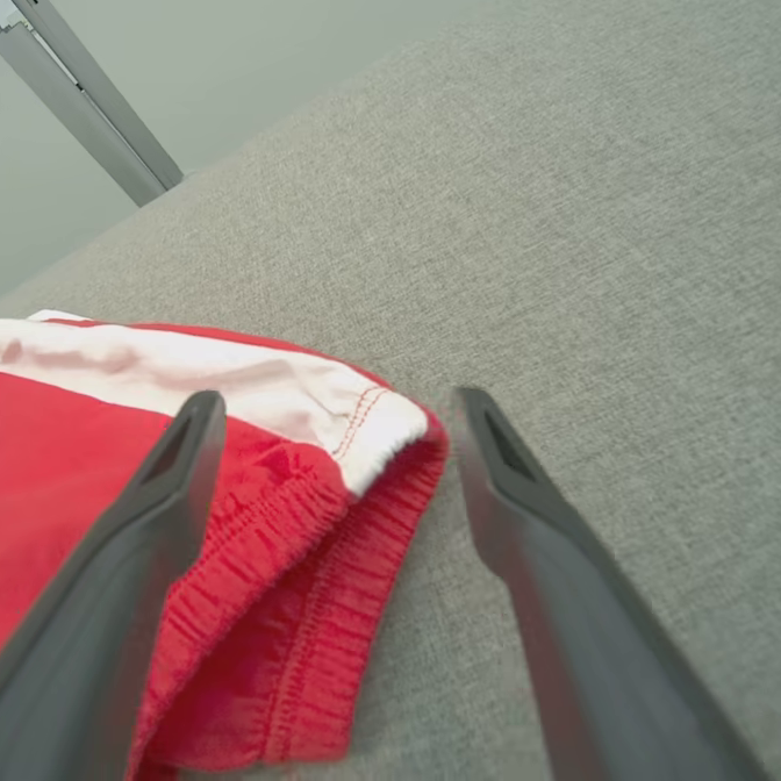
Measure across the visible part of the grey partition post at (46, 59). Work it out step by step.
True size: about 6.9 cm
Endpoints: (23, 79), (75, 36)
Apparent size = sqrt((75 - 23)^2 + (79 - 36)^2) = 67 px
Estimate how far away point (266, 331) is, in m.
0.209
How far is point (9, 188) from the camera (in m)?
0.639
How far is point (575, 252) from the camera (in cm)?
16.8
